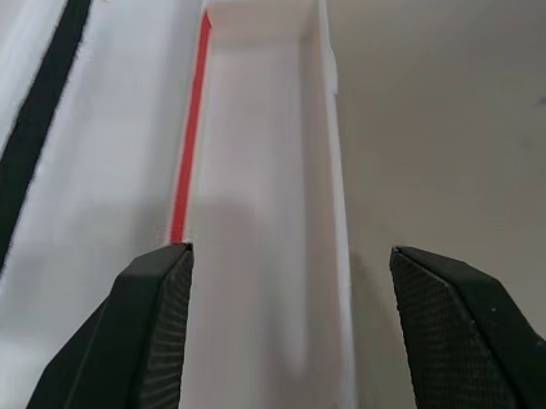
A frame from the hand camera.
nearest to cam (the point at [135, 36]|the point at [169, 390]): point at [169, 390]
nearest to cam (the point at [506, 389]|the point at [412, 302]): point at [506, 389]
the point at [97, 130] distance from the point at [53, 174] (cm): 2.1
the point at [304, 202] depth value (cm): 14.8
the point at [97, 130] depth (from camera) (cm): 17.0
